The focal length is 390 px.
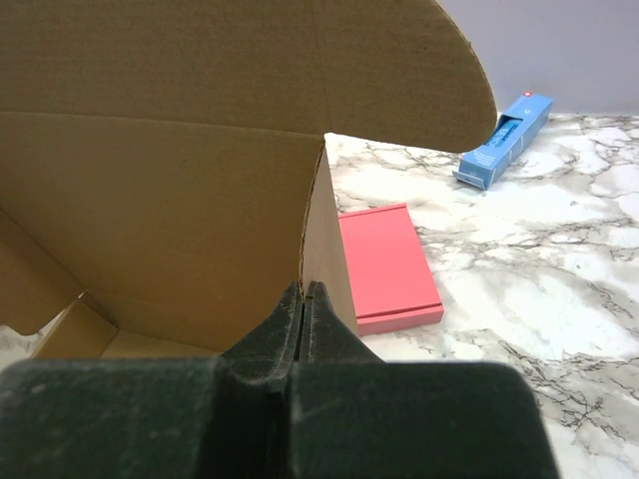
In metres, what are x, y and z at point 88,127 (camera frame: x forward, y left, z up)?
(0.177, 0.106, 0.052)

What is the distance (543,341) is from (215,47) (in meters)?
0.328

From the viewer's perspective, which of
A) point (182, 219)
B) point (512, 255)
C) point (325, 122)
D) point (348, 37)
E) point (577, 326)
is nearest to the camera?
point (348, 37)

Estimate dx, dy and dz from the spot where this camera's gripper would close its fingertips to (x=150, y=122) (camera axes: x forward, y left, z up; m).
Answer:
(0.012, 0.065, 0.069)

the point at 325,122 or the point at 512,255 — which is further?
the point at 512,255

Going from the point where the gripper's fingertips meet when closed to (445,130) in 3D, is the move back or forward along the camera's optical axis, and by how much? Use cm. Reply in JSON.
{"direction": "back", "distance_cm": 3.1}

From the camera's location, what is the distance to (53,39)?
0.462 ft

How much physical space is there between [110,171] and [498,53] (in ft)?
1.543

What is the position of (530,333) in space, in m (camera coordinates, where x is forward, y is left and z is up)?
(0.327, -0.175, -0.078)

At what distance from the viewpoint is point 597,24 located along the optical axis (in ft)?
1.403

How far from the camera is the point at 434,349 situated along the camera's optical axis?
330 millimetres

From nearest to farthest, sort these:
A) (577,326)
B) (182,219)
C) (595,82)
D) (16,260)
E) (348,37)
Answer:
(348,37) → (182,219) → (16,260) → (577,326) → (595,82)

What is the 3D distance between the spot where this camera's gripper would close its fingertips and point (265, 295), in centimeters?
11.0

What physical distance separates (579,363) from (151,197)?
332mm

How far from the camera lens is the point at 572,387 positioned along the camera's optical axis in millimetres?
295

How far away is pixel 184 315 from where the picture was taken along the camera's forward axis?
32.4cm

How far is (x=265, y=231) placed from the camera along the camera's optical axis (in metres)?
0.197

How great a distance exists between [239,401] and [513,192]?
0.453 m

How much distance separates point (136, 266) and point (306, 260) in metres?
0.194

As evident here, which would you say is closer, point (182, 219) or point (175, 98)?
point (175, 98)

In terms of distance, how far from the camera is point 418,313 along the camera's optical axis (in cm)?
32.9

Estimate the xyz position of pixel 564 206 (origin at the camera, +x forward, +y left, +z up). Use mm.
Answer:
(409, -255, 37)

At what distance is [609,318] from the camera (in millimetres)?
325

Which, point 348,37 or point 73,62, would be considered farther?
point 73,62

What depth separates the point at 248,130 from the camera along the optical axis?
14.7 cm

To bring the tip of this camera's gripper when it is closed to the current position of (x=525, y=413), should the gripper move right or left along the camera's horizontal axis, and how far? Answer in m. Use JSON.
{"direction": "right", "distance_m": 0.022}

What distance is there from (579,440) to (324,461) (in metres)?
0.328
